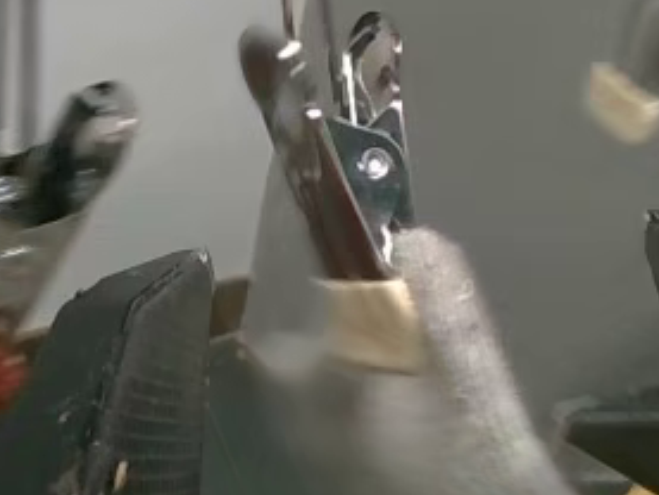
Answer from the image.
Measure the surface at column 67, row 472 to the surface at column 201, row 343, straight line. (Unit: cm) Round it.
around 4 cm
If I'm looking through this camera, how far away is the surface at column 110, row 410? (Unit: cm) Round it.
around 7 cm
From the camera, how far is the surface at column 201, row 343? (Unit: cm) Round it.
around 11 cm
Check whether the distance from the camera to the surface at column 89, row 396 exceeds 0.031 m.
yes
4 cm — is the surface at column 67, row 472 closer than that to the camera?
no
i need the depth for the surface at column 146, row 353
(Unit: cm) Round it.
around 8 cm
